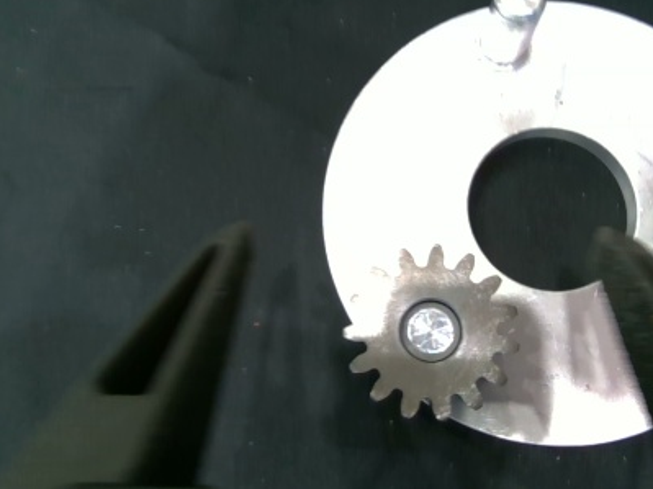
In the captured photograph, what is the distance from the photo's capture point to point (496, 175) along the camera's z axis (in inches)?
6.45

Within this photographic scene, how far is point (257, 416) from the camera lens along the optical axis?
16.1 centimetres

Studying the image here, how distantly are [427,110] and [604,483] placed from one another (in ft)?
0.40

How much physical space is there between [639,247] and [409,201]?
0.219 feet

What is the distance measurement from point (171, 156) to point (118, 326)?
57mm

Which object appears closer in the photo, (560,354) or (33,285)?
(560,354)

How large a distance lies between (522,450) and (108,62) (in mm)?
183

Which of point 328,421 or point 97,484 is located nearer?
point 97,484

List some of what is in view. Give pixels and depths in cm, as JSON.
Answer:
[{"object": "carrier pin", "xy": [426, 329], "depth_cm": 13.6}]

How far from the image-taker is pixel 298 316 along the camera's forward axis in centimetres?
16.5

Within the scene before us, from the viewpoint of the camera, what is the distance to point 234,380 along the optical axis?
0.16 m

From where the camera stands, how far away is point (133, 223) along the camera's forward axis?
6.95 inches

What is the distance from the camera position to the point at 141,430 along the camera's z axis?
7.4cm

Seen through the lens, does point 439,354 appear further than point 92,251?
No

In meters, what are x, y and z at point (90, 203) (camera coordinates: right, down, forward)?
(-0.076, -0.013, 0.180)

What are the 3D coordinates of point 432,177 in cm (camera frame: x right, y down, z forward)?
(3.3, -2.0, 16.0)

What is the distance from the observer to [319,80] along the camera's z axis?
17.8cm

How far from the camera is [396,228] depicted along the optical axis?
158mm
